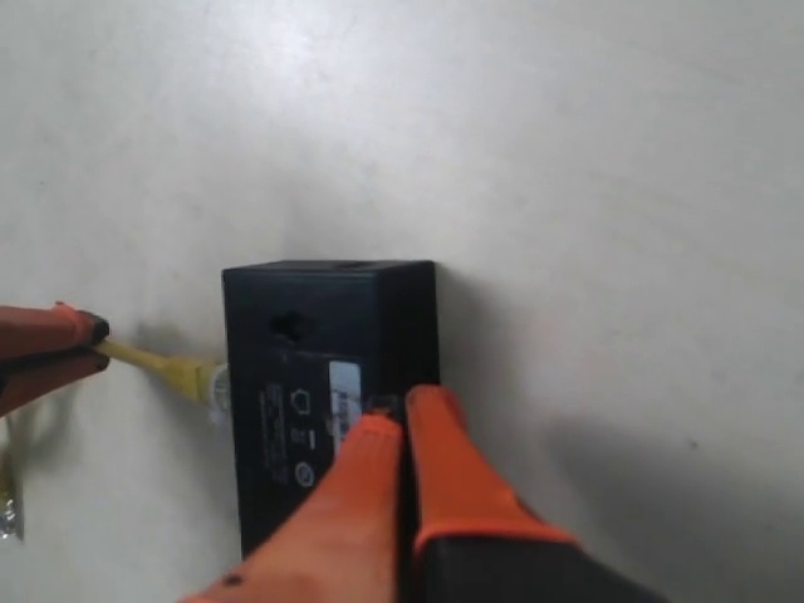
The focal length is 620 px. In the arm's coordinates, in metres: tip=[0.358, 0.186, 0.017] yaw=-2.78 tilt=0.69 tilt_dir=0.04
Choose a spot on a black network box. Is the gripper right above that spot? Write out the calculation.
Black network box: pixel (331, 338)
Where the gripper would land: (481, 413)
Gap right in the image: about -0.015 m
Gap up in the image: about 0.022 m
Image right, in the arm's axes = (cos(yaw), sin(yaw)) = (cos(-2.78), sin(-2.78)) = (-0.935, -0.354)
Image up, in the arm's axes = (-sin(yaw), cos(yaw)) = (0.354, -0.935)
Move = gap right * image right + gap up * image up = -0.015 * (-0.935, -0.354) + 0.022 * (0.354, -0.935) = (0.022, -0.015) m
Goal = tip + move = (0.358, 0.186) + (0.022, -0.015) = (0.380, 0.171) m
Distance to move = sqrt(0.022^2 + (-0.015)^2) = 0.027 m
Lined up (within 0.02 m)? 0.027 >= 0.02, so no
